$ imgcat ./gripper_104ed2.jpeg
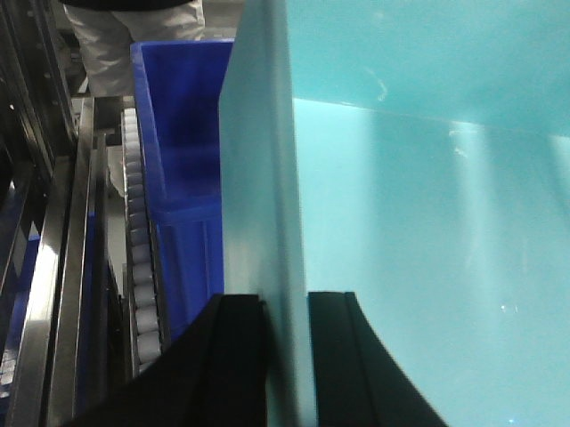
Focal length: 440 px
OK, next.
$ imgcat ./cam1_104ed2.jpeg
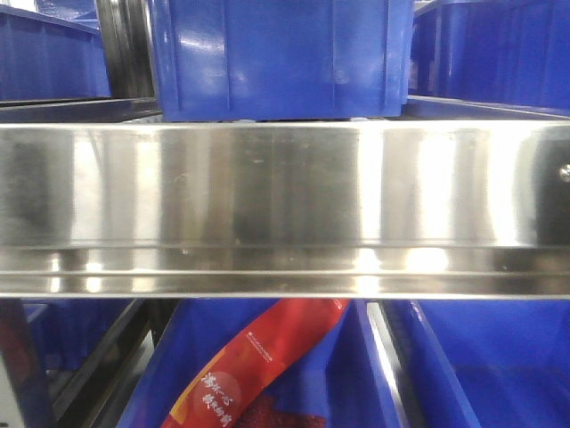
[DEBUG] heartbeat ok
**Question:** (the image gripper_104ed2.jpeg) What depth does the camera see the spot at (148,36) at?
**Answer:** 110.5 centimeters or so.

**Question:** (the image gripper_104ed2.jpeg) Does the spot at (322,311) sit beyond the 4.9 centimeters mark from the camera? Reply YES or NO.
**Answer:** YES

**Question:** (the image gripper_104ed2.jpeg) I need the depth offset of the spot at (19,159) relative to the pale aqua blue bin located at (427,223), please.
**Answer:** Estimated 47.7 centimeters.

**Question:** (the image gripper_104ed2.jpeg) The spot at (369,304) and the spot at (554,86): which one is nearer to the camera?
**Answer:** The spot at (369,304) is nearer the lens.

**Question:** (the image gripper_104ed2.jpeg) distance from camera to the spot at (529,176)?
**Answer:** Somewhere near 26.5 centimeters.

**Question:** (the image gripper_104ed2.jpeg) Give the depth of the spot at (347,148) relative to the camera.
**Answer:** Roughly 24.4 centimeters from the viewpoint.

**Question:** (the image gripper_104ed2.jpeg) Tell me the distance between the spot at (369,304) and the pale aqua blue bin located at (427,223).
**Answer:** approx 5.3 centimeters

